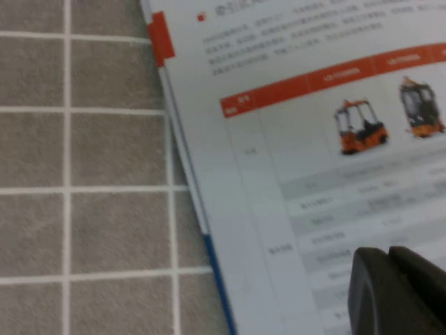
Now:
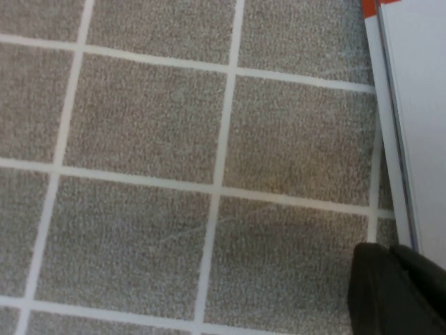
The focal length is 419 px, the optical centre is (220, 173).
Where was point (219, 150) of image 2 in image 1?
[64, 173]
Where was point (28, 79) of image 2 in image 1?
out of view
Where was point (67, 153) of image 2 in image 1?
out of view
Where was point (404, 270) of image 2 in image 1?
on the gripper
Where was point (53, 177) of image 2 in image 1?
out of view
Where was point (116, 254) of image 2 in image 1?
out of view
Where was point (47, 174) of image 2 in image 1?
out of view
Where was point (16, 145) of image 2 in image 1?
out of view
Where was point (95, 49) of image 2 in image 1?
out of view
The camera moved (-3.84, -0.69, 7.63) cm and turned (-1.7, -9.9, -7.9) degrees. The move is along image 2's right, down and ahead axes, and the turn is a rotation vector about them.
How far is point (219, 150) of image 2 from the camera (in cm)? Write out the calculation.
Match in image 1: (64, 173)
Lens distortion: small
Without the rotation = (64, 173) rotated by (1.7, 9.9, 7.9) degrees = (144, 145)
Parallax in x = 144 - 219 = -75 px
Pixels from centre = 144 - 220 = -76 px
Depth = (focal length × move right - pixels from centre × move ahead) / parallax = (419 × (-3.84) - (-76) × 7.63) / (-75) = (-1608.96 - (-579.88)) / (-75) = -1029.08 / (-75) = 13.7 cm
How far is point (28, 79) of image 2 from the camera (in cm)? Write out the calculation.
Match in image 1: out of view, so can't triangulate
Estimated depth ≈ 14.5 cm
